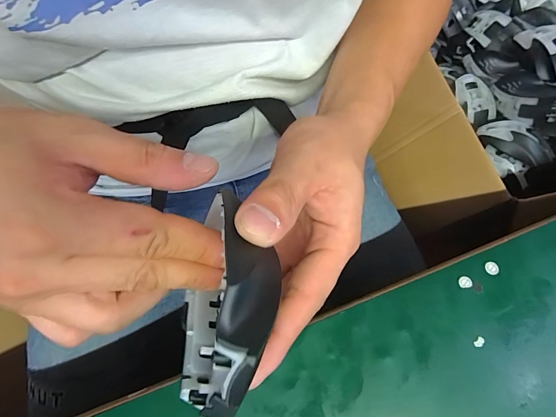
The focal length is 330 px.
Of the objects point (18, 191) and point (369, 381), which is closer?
point (18, 191)

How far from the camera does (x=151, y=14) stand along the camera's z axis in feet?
0.735

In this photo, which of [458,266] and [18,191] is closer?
[18,191]

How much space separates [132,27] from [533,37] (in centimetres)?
58.1

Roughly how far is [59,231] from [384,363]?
223mm

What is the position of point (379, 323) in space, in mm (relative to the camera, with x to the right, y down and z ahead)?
(78, 88, 251)

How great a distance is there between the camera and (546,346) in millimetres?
241

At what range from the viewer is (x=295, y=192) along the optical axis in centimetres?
16.2

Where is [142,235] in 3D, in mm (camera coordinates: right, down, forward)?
(-61, 12, 147)

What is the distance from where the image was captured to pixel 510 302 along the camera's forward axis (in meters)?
0.253

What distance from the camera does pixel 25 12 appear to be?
0.193 m

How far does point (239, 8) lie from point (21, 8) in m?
0.134

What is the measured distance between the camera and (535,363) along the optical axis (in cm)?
23.8

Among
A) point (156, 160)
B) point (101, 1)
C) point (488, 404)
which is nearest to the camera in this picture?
point (156, 160)

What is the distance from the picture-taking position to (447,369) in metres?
0.238

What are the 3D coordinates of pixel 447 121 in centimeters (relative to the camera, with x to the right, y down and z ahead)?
(24.0, -12.4, 46.5)

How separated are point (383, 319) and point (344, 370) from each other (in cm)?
4.8

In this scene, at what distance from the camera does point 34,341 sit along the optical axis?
1.234ft

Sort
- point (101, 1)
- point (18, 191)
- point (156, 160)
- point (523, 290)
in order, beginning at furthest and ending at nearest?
point (523, 290), point (101, 1), point (156, 160), point (18, 191)

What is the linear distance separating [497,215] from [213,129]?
0.366m

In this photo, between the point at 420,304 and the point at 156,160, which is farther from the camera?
the point at 420,304

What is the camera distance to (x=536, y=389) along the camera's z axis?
23.1 cm

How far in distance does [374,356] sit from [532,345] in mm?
117
